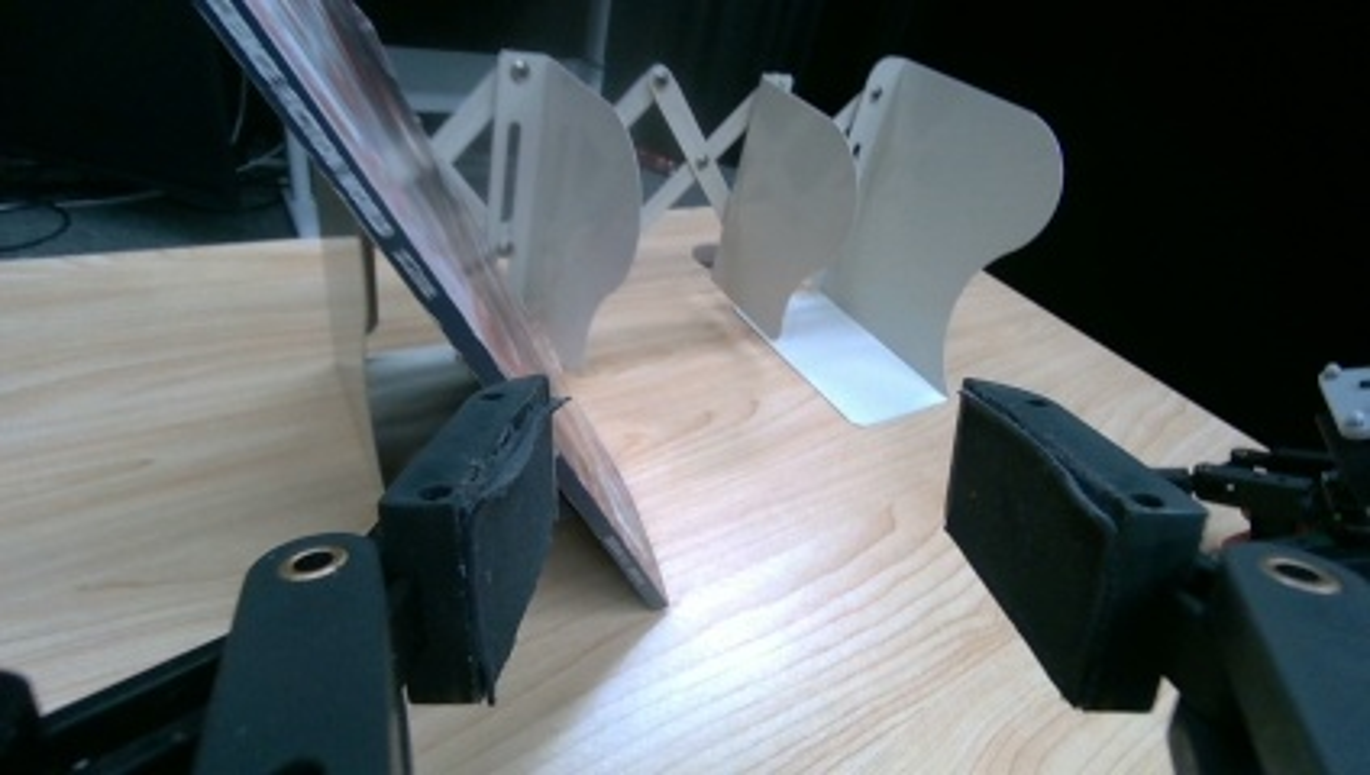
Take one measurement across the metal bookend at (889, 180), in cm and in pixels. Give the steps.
Real size ≈ 19.0 cm
Endpoints: (786, 356), (948, 80)
Size in pixels = sqrt((948 - 786)^2 + (356 - 80)^2) = 320 px
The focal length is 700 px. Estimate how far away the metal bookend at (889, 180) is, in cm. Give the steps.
Depth = focal length * real size / size in pixels = 700 * 19.0 / 320 = 41.6 cm
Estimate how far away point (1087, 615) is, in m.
0.071
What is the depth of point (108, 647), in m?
0.226
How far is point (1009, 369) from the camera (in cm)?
50.3
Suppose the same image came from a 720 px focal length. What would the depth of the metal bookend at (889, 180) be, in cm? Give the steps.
Depth = focal length * real size / size in pixels = 720 * 19.0 / 320 = 42.8 cm
